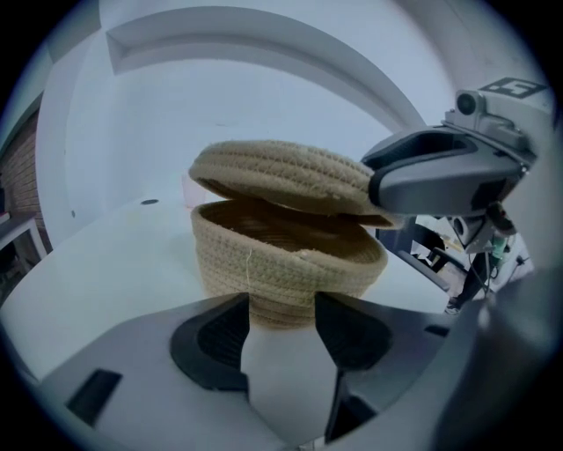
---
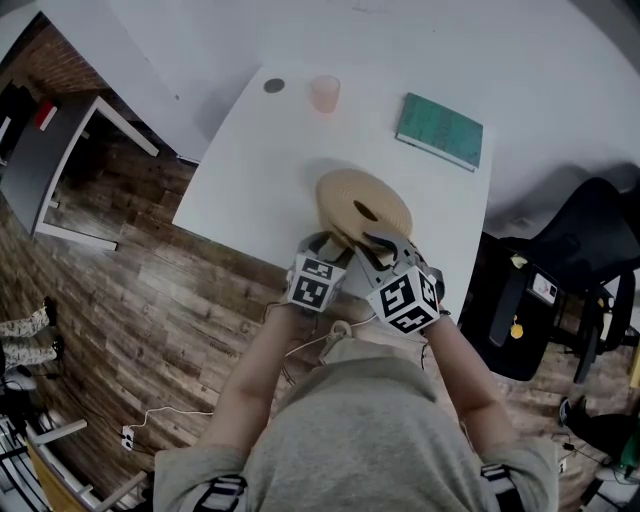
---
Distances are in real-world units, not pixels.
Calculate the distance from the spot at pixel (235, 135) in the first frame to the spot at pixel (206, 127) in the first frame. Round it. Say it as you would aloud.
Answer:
eleven centimetres
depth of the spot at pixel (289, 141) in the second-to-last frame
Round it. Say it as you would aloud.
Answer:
forty-nine centimetres
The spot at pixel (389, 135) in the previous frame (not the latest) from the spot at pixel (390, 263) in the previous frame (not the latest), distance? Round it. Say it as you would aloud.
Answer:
eighty-six centimetres
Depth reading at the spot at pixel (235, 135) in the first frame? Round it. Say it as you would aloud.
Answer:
forty-two centimetres
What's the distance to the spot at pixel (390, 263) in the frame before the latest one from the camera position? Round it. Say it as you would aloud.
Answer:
twenty-four centimetres
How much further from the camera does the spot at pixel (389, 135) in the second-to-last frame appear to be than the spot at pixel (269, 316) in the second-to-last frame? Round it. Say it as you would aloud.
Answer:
fifty-one centimetres
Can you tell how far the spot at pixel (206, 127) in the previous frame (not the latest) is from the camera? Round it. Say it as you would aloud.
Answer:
thirty-eight centimetres
